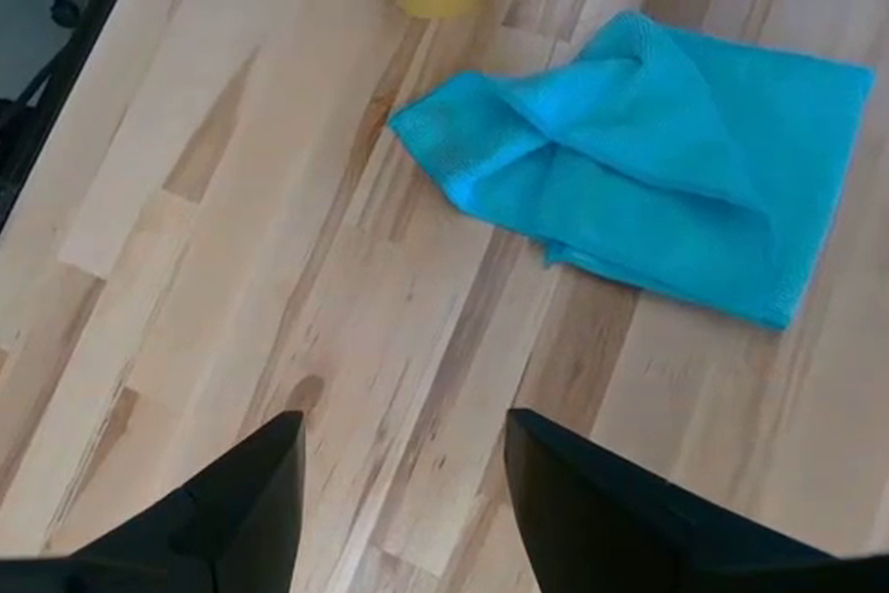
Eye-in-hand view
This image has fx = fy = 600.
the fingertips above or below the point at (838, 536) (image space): Above.
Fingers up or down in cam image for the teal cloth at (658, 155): Up.
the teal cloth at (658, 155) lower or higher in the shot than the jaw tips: Higher.
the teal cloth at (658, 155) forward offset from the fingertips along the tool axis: 234 millimetres.
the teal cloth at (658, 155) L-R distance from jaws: Right: 150 millimetres.
